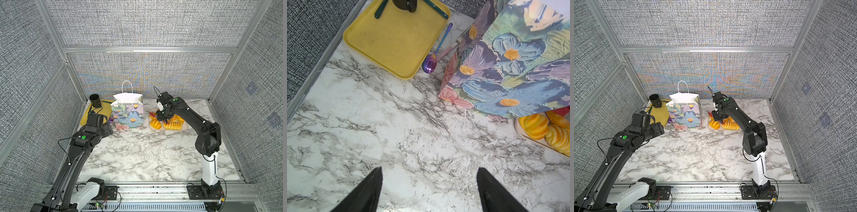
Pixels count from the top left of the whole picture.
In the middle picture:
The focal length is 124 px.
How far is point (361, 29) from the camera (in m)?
0.36
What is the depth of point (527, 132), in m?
0.37
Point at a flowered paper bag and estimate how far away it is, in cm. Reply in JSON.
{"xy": [524, 67], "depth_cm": 17.8}
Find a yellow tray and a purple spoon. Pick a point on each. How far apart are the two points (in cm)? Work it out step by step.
Yellow tray: at (396, 38), depth ≈ 37.3 cm
Purple spoon: at (429, 62), depth ≈ 36.3 cm
Difference across the image ≈ 12.4 cm
Depth difference = 37.3 - 36.3 = 1.0 cm
Straight-line distance = √(difference across the image² + depth difference²) = √(12.4² + 1.0²) = 12.4 cm
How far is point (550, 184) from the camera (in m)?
0.37
